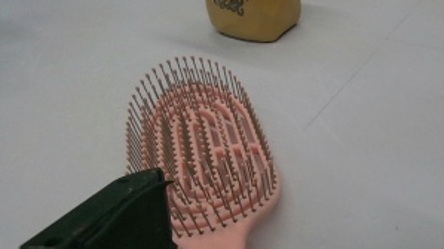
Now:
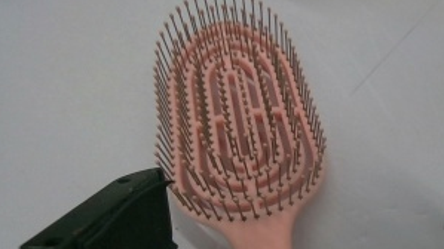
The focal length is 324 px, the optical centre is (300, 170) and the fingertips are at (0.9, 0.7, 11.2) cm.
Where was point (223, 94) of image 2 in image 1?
[188, 139]
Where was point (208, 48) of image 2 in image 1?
[175, 105]
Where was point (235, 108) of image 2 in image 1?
[198, 149]
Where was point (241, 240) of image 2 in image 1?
out of view
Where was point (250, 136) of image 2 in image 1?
[210, 169]
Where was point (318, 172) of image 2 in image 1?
[272, 190]
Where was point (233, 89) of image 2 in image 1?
[197, 135]
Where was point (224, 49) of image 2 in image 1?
[189, 104]
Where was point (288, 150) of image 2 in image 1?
[244, 176]
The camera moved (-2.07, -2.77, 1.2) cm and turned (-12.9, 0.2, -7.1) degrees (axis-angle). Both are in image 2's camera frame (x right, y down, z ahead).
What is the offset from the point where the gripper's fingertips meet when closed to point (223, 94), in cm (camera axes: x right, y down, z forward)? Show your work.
Same point in image 1: (188, 139)
Lens distortion: small
Without the rotation = (188, 139) rotated by (12.9, -0.2, 7.1) degrees = (190, 48)
Parallax in y = 48 - 94 = -46 px
Pixels from centre = 48 - 170 = -122 px
Depth = (focal length * move down - pixels from centre * move ahead) / parallax = (324 * (-2.77) - (-122) * 1.2) / (-46) = (-897.48 - (-146.4)) / (-46) = -751.08 / (-46) = 16.3 cm
Right of the camera = (x - centre x) * depth / focal length = (223 - 300) * 16.3 / 324 = -3.9 cm
Down from the camera = (y - centre y) * depth / focal length = (94 - 170) * 16.3 / 324 = -3.8 cm
From the fingertips = (right, down, depth) - fingertips = (-3.9, -3.8, 16.3) - (0.9, 0.7, 11.2) = (-4.8, -4.5, 5.1) cm
Between the fingers? no
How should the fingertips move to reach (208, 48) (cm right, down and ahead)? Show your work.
Same point in image 1: (175, 105)
Lens distortion: small
Without the rotation = (175, 105) rotated by (12.9, -0.2, 7.1) degrees = (178, 7)
Parallax in y = 7 - 48 = -41 px
Pixels from centre = 7 - 170 = -163 px
Depth = (focal length * move down - pixels from centre * move ahead) / parallax = (324 * (-2.77) - (-163) * 1.2) / (-41) = (-897.48 - (-195.6)) / (-41) = -701.88 / (-41) = 17.1 cm
Right of the camera = (x - centre x) * depth / focal length = (208 - 300) * 17.1 / 324 = -4.9 cm
Down from the camera = (y - centre y) * depth / focal length = (48 - 170) * 17.1 / 324 = -6.4 cm
From the fingertips = (right, down, depth) - fingertips = (-4.9, -6.4, 17.1) - (0.9, 0.7, 11.2) = (-5.8, -7.1, 5.9) cm
Between the fingers? no
